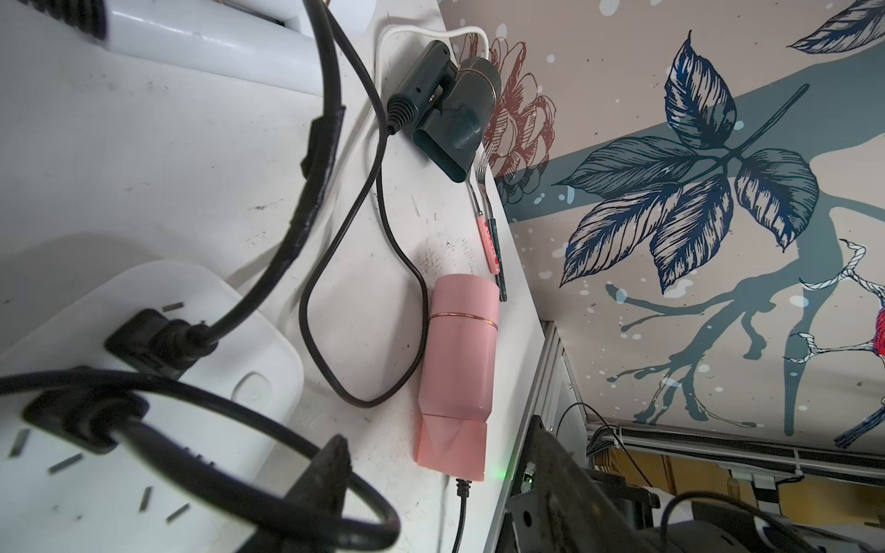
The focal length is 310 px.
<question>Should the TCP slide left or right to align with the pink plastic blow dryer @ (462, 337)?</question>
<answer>right</answer>
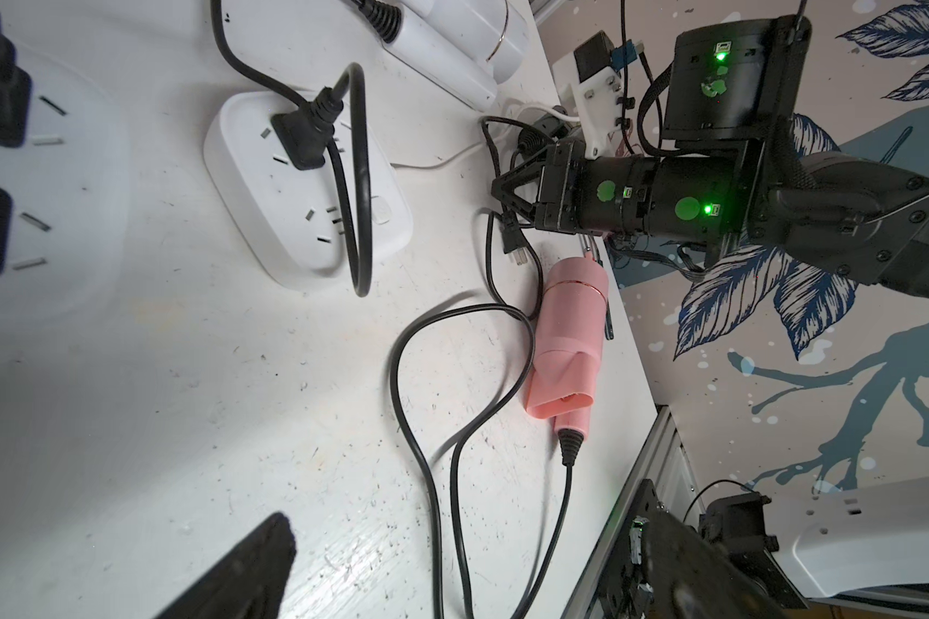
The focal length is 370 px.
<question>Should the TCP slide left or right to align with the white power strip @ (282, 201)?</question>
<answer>left</answer>
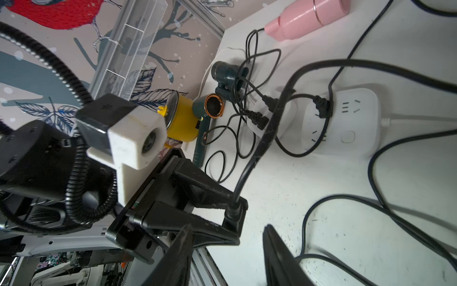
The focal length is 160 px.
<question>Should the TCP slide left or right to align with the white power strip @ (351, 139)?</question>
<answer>right</answer>
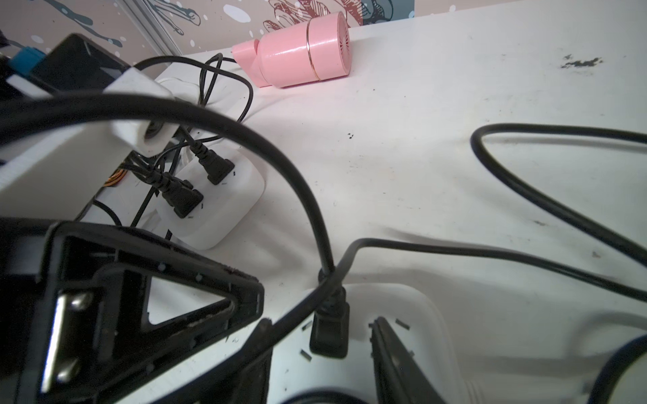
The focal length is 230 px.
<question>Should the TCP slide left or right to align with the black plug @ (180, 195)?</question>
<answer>left</answer>
